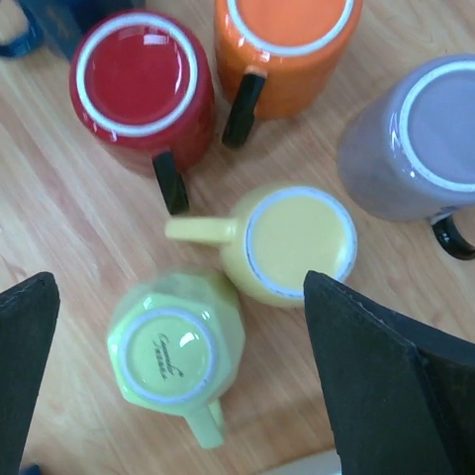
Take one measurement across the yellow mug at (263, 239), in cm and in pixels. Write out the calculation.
Physical size ≈ 6.3 cm
Endpoints: (247, 194), (287, 306)
Size in the image = √((287 - 247)² + (306 - 194)²) = 119 px
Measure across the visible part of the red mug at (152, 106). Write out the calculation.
Physical size ≈ 7.6 cm
Endpoints: (110, 149), (205, 54)
Size in the image = √((205 - 110)² + (149 - 54)²) = 134 px
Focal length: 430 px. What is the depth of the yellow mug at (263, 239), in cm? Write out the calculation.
Distance from the camera = focal length · physical size / size in the image = 430 · 6.3 / 119 = 22.8 cm
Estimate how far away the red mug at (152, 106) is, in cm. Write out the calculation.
Distance from the camera = focal length · physical size / size in the image = 430 · 7.6 / 134 = 24.4 cm
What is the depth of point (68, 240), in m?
0.327
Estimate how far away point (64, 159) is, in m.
0.330
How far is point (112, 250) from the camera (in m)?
0.324
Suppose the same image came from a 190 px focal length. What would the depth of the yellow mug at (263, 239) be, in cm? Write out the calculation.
Distance from the camera = focal length · physical size / size in the image = 190 · 6.3 / 119 = 10.1 cm
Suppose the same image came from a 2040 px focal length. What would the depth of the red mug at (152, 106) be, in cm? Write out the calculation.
Distance from the camera = focal length · physical size / size in the image = 2040 · 7.6 / 134 = 115.7 cm
